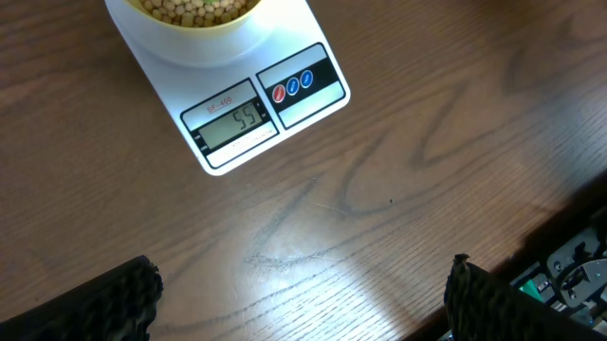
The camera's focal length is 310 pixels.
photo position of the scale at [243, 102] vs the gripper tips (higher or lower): higher
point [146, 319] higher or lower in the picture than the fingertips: lower
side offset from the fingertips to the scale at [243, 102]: 0.054 m left
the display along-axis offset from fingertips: 0.191 m
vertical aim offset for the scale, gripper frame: 0.007 m up
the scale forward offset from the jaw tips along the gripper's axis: 0.196 m
